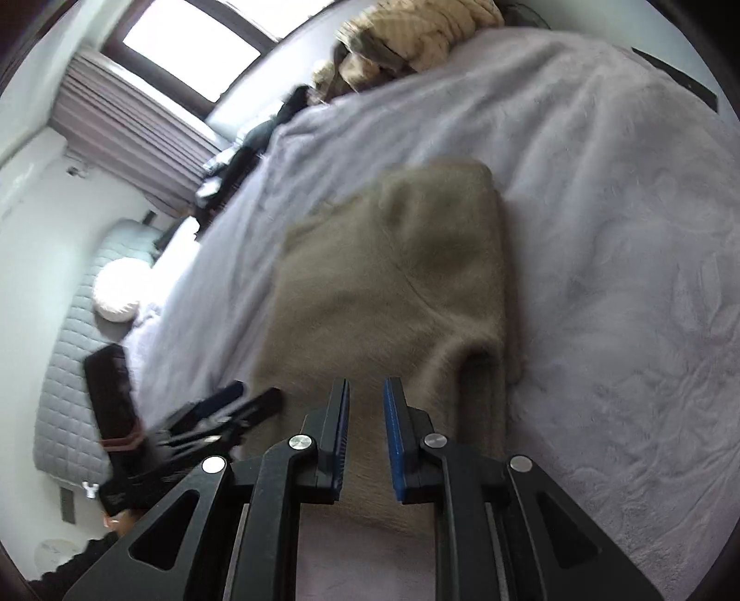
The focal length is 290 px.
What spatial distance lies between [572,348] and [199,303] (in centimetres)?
59.6

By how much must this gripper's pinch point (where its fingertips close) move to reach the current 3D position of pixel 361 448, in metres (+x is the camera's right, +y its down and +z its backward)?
(-0.002, 0.044, -0.031)

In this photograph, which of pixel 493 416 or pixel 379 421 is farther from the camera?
pixel 379 421

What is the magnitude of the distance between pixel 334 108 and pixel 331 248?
0.476 m

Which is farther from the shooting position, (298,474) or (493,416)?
(493,416)

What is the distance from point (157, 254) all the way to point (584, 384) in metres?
1.825

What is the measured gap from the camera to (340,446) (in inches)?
3.15

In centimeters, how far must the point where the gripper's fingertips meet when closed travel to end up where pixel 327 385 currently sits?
6.2

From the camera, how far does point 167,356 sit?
51.7 centimetres

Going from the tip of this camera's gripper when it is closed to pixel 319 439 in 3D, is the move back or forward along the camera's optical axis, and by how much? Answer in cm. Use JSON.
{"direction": "back", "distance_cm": 4.5}

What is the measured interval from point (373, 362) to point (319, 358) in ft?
0.143

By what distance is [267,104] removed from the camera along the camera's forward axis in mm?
1320

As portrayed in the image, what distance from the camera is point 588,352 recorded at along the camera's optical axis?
110 mm

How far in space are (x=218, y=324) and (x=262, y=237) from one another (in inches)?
6.27

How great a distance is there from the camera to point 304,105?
2.465ft

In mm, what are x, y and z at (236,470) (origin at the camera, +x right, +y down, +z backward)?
(-38, 46, -70)

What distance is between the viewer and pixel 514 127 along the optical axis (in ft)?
0.637

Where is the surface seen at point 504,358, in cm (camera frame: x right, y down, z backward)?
(7.6, 2.3, -13.8)

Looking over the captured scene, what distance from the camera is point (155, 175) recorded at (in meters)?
1.531

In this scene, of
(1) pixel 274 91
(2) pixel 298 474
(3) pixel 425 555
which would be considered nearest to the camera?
(2) pixel 298 474

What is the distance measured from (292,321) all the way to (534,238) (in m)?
0.190

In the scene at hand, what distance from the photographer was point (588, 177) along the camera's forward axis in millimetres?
131

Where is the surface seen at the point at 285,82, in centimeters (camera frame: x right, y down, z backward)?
(-45.6, -136.9, -120.7)

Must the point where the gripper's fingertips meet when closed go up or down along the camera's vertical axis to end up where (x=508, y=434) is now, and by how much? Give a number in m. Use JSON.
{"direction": "down", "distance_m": 0.025}

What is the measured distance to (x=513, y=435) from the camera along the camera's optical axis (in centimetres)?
12.2

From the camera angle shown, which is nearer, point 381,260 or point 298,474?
point 298,474

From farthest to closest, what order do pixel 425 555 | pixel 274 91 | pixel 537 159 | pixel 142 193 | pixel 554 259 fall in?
pixel 142 193
pixel 274 91
pixel 537 159
pixel 554 259
pixel 425 555
